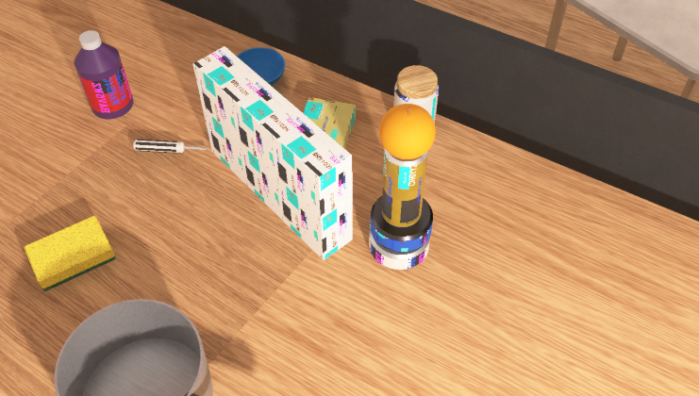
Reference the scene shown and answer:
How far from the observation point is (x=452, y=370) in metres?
1.000

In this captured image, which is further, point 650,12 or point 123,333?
point 650,12

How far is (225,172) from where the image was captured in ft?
3.945

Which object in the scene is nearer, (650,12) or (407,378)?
(407,378)

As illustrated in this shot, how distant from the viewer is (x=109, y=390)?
3.219ft

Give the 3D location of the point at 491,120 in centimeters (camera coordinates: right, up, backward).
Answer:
(23.6, 12.9, -130.0)

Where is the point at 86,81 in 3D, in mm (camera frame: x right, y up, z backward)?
(-408, 181, -1210)

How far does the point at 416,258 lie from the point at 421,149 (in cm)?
21.4

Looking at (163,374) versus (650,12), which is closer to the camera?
(163,374)

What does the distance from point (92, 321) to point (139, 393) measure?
110 mm

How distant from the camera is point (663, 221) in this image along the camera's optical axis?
44.89 inches

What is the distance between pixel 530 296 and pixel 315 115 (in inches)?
16.99

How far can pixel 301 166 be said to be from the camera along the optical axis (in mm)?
978

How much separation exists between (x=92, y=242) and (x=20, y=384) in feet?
0.681

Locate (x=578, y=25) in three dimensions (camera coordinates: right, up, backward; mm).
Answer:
(731, 549, -2506)

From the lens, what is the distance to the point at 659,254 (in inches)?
43.53

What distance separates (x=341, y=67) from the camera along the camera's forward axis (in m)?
1.409

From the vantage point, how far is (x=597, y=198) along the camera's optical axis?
3.826 feet

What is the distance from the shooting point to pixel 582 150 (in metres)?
1.241

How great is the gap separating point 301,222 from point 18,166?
0.471 meters

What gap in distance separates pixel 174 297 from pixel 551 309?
0.509m
